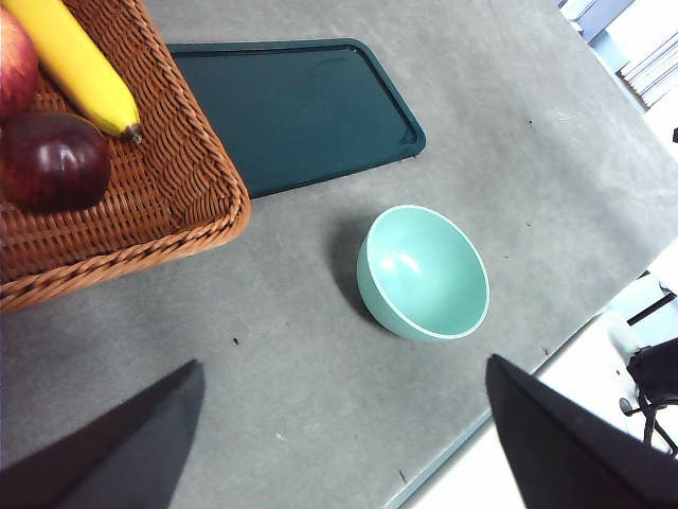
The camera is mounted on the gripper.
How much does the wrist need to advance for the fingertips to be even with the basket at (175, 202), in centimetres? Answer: 24.2 cm in the pointing direction.
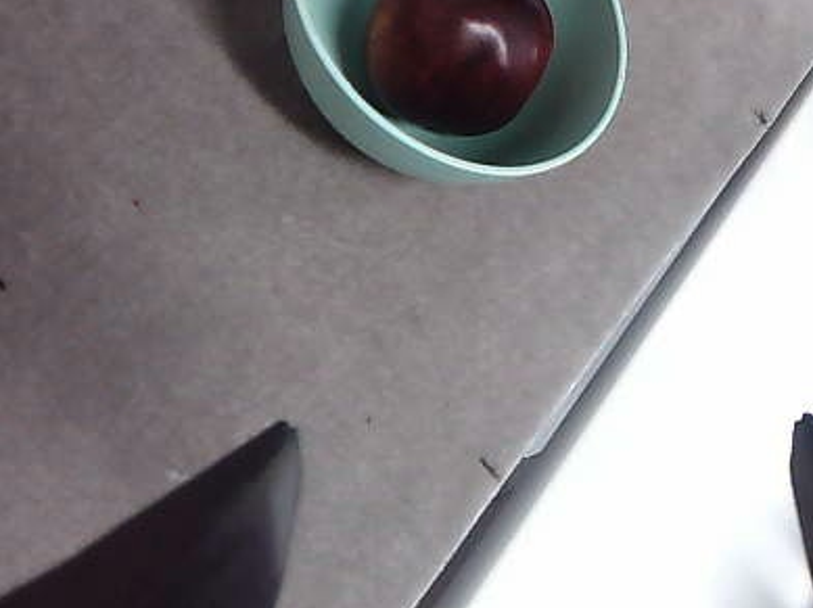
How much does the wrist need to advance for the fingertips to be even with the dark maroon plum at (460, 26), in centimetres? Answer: 19.7 cm in the pointing direction.
